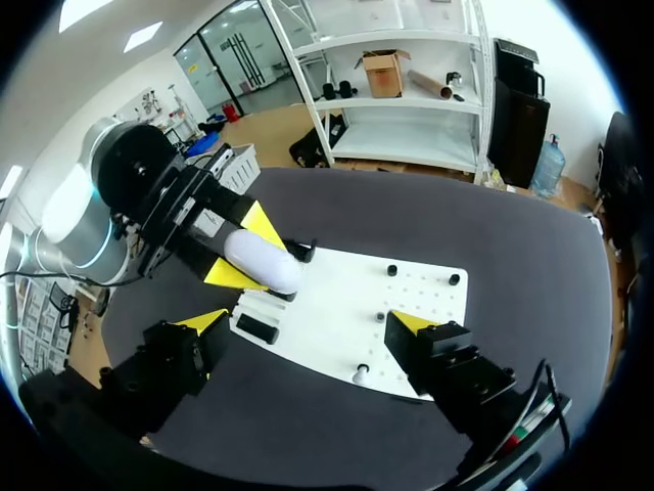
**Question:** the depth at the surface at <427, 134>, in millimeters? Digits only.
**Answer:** 1366

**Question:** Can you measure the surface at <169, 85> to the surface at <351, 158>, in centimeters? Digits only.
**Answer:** 397.2

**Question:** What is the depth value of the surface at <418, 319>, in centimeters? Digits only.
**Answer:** 8.7

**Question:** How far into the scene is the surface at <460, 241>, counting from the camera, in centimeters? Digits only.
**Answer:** 25.0

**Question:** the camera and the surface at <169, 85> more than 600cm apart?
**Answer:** no

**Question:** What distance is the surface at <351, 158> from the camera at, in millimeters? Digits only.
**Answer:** 1627

